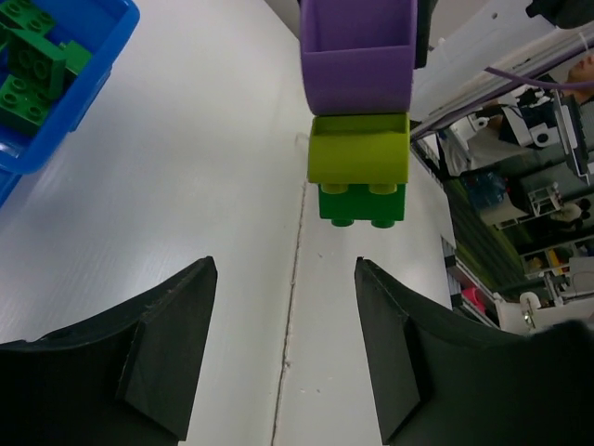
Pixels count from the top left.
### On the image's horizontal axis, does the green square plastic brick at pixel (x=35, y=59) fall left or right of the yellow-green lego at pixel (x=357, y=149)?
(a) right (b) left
b

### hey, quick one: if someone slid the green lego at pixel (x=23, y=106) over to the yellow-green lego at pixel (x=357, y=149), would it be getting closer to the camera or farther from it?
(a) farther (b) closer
b

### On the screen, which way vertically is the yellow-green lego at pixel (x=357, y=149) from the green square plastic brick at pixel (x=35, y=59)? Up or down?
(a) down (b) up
a

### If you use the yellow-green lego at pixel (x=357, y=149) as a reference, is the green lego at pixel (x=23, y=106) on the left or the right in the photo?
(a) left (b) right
a

